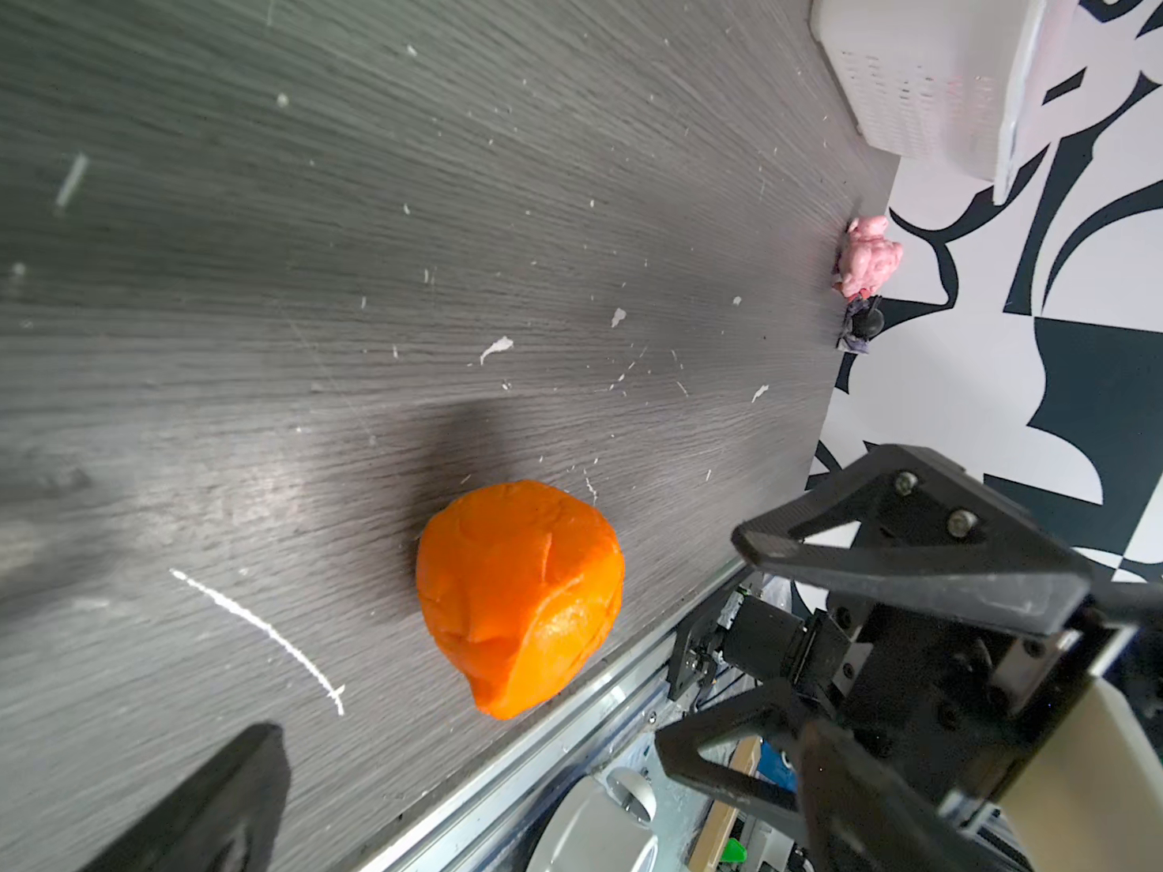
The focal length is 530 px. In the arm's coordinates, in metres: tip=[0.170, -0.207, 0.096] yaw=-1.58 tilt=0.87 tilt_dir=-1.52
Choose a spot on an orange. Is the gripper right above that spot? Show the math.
Orange: pixel (521, 561)
Spot straight below the gripper: (294, 570)
Gap right in the picture ≈ 0.038 m
Gap up in the picture ≈ 0.003 m
Picture right, in the arm's axes = (cos(yaw), sin(yaw)) = (cos(-1.58), sin(-1.58)) = (-0.009, -1.000)
Picture up, in the arm's axes = (-sin(yaw), cos(yaw)) = (1.000, -0.009)
Move = gap right · picture right + gap up · picture up = 0.038 · (-0.009, -1.000) + 0.003 · (1.000, -0.009) = (0.003, -0.038) m
Target = tip + move = (0.170, -0.207) + (0.003, -0.038) = (0.173, -0.245) m
Distance to move = √(0.003² + (-0.038)²) = 0.038 m
Lined up (within 0.02 m)? 0.038 ≥ 0.02, so no
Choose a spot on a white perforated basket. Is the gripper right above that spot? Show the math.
White perforated basket: pixel (937, 64)
Spot straight below the gripper: (294, 570)
Gap right in the picture ≈ 0.323 m
Gap up in the picture ≈ 0.143 m
Picture right, in the arm's axes = (cos(yaw), sin(yaw)) = (cos(-1.58), sin(-1.58)) = (-0.009, -1.000)
Picture up, in the arm's axes = (-sin(yaw), cos(yaw)) = (1.000, -0.009)
Move = gap right · picture right + gap up · picture up = 0.323 · (-0.009, -1.000) + 0.143 · (1.000, -0.009) = (0.140, -0.324) m
Target = tip + move = (0.170, -0.207) + (0.140, -0.324) = (0.310, -0.531) m
Distance to move = √(0.140² + (-0.324)²) = 0.353 m
Lined up (within 0.02 m)? 0.353 ≥ 0.02, so no
